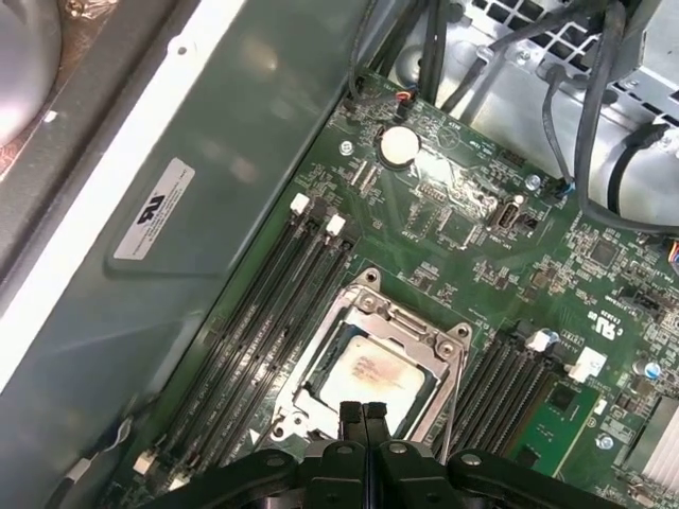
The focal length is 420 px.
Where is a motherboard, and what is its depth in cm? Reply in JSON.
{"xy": [422, 273], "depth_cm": 22.1}
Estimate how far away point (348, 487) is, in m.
0.09
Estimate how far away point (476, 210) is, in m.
0.22
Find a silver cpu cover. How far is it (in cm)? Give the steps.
Location: (373, 350)
Endpoints: (308, 345), (435, 417)
Apparent size = sqrt((435 - 308)^2 + (417 - 345)^2) = 146 px
True size: about 7.6 cm
Distance = focal length * true size / apparent size = 420 * 7.6 / 146 = 21.9 cm
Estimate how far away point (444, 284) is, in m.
0.22
